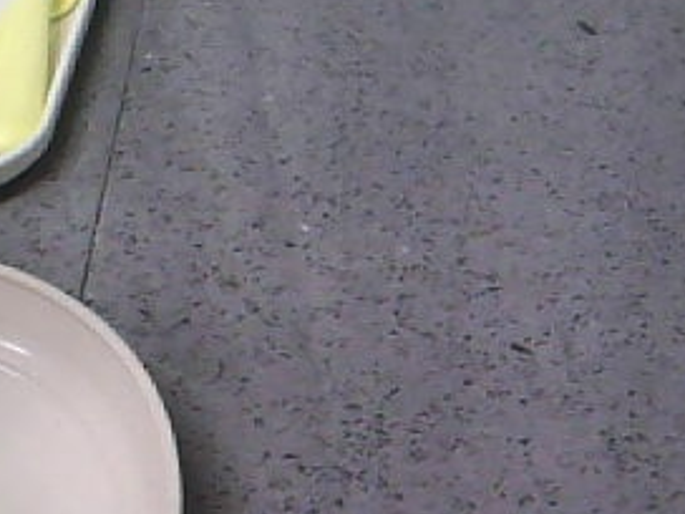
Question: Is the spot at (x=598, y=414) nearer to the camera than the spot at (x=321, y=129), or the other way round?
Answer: spot at (x=598, y=414)

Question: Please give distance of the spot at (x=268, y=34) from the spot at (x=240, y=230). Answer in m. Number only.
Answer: 0.116

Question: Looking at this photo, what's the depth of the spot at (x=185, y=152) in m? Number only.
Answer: 0.411

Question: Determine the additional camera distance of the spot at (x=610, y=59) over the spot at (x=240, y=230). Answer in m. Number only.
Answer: 0.070

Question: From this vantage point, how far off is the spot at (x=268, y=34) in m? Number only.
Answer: 0.468

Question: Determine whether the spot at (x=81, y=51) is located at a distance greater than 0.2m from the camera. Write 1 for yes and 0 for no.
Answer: 1

